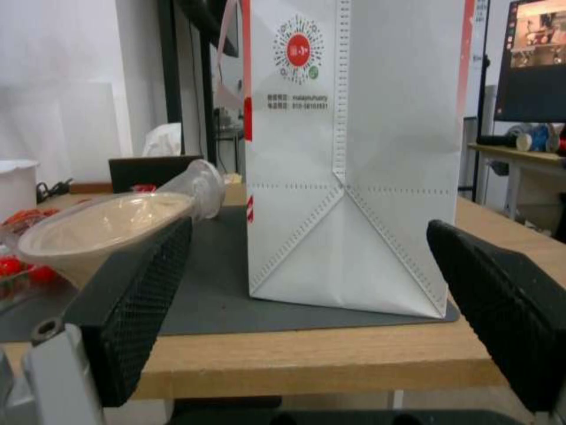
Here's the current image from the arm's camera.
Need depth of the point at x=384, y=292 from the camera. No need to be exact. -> Roughly 0.26 meters
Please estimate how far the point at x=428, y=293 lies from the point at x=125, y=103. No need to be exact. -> Roughly 0.83 meters
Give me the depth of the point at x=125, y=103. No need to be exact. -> Roughly 0.78 meters
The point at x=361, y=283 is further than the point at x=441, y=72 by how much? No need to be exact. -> Roughly 0.05 meters
